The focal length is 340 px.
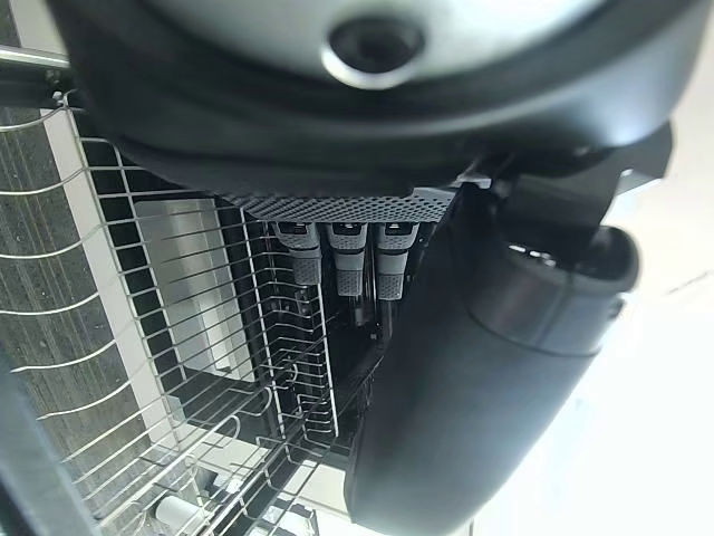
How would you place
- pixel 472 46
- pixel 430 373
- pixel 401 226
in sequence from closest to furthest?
pixel 472 46 → pixel 430 373 → pixel 401 226

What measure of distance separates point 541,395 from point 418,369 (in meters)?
0.02

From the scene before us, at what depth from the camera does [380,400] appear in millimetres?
78

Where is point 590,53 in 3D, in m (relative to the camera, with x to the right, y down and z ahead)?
(0.028, -0.029, 0.043)

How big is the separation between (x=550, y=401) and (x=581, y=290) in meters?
0.03

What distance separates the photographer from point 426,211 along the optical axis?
110mm

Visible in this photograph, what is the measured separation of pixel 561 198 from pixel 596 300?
1.8 centimetres

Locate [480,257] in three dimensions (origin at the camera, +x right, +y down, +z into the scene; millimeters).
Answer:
(19, -4, 58)

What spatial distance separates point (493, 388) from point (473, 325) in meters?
0.01

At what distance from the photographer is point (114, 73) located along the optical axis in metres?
0.05

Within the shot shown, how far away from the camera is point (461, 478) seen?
77 millimetres

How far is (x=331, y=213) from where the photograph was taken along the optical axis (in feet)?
0.37

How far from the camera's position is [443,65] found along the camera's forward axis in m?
0.05

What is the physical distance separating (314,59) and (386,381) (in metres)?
0.06

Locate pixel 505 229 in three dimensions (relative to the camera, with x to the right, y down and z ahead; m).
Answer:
(0.023, -0.009, 0.058)

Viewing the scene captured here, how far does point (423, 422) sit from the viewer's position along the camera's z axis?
7.1 cm

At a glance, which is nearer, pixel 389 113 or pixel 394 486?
pixel 389 113

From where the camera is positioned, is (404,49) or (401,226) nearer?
(404,49)

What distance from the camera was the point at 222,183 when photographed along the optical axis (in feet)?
0.20

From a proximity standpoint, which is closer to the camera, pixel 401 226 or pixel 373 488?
pixel 373 488

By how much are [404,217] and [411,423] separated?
0.07 metres

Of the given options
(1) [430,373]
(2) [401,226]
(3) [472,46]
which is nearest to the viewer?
(3) [472,46]

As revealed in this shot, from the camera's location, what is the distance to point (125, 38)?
4.3 centimetres
